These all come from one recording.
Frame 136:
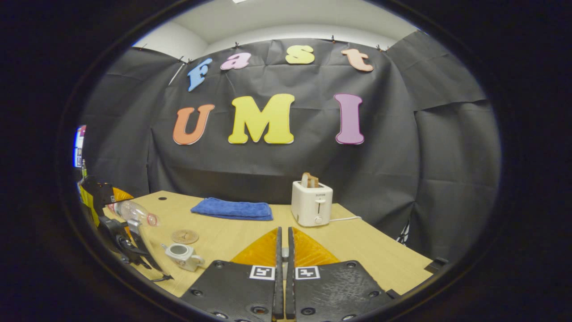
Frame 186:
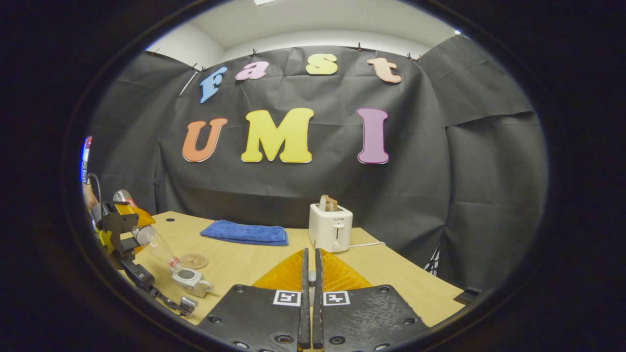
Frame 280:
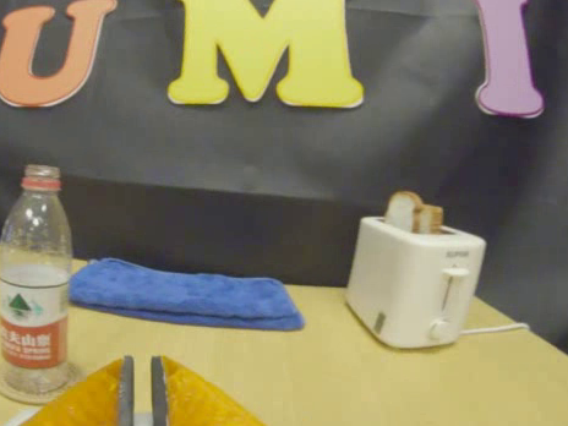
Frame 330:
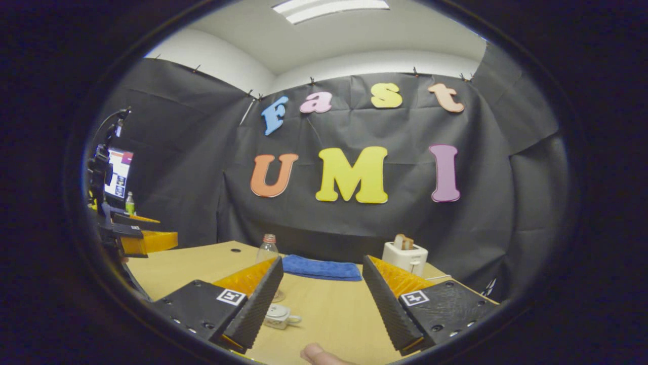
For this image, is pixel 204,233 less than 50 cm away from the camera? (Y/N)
N
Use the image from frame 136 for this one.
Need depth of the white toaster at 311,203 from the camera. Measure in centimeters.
47.9 cm
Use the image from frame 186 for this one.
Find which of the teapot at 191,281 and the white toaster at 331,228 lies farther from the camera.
the white toaster
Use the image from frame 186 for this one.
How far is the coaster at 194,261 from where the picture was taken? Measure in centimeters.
33.2 cm
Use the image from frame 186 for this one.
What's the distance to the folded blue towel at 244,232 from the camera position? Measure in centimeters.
60.4 cm
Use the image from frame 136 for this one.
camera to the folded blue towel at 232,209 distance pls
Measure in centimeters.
63.6 cm
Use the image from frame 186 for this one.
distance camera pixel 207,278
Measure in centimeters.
28.0 cm
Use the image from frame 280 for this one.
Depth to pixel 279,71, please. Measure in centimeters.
68.3 cm
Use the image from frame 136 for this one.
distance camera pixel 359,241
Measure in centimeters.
35.6 cm
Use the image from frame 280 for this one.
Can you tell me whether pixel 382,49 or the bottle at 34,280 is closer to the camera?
the bottle at 34,280
